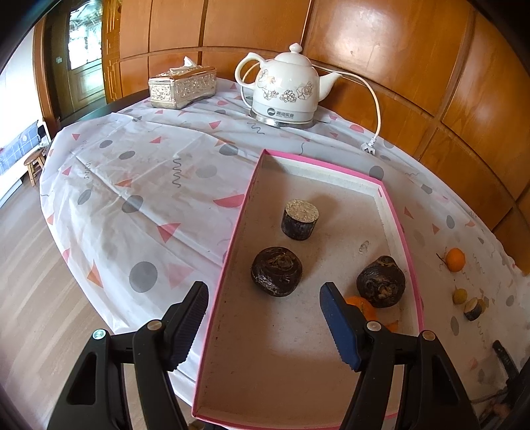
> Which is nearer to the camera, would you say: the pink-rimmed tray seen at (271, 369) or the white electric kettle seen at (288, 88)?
It's the pink-rimmed tray.
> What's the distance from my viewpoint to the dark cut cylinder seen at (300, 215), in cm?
19.2cm from the camera.
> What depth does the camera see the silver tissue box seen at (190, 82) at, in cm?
Depth: 38.9cm.
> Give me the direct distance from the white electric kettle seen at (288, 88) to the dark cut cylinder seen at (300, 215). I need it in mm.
roughly 293mm
